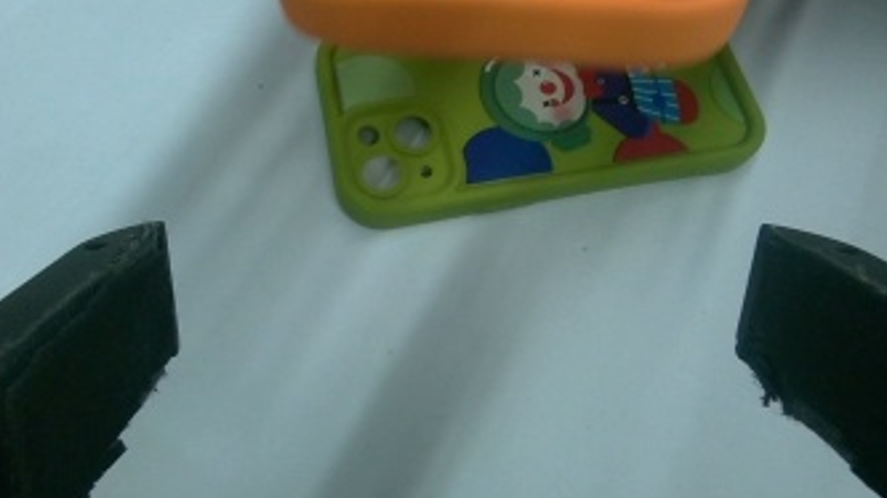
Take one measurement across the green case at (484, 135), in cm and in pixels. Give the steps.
Actual size: about 14.9 cm
Opposite edges: (328, 135), (763, 135)
Size in pixels = 763 - 328 = 435 px
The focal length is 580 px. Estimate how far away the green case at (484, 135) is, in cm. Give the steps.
Depth = focal length * actual size / size in pixels = 580 * 14.9 / 435 = 19.9 cm
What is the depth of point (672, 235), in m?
0.196
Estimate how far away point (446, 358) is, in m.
0.175
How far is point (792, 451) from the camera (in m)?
0.173
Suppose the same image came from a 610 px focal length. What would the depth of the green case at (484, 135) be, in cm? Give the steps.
Depth = focal length * actual size / size in pixels = 610 * 14.9 / 435 = 20.9 cm
